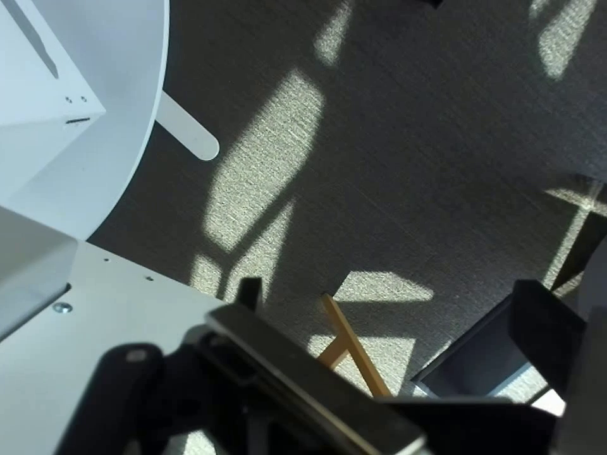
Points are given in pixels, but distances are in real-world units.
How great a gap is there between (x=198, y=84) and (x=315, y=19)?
0.372 metres

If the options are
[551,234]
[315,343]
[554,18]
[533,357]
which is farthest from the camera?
[315,343]

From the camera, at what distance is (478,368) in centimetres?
151.6

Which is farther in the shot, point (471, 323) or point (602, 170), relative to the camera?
point (471, 323)

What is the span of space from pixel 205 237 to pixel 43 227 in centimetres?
121.2

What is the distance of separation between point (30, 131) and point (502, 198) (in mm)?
1234

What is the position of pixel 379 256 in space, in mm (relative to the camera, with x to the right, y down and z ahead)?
(234, 91, 1430)

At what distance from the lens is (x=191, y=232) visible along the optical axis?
145.4 cm

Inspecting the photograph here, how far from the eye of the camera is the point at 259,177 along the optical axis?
138.6 centimetres

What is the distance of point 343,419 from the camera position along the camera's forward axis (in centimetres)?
7.8

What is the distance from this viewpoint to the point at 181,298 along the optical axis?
0.311 meters

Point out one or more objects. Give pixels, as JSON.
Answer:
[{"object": "door", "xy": [109, 342]}]

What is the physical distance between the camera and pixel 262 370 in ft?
0.309

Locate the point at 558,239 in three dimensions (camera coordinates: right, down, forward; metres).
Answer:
(0.754, 0.035, 1.378)

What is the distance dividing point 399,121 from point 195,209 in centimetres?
66.4

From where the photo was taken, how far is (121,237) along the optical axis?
58.20 inches

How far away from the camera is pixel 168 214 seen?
56.86 inches

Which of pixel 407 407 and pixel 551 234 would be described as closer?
pixel 407 407
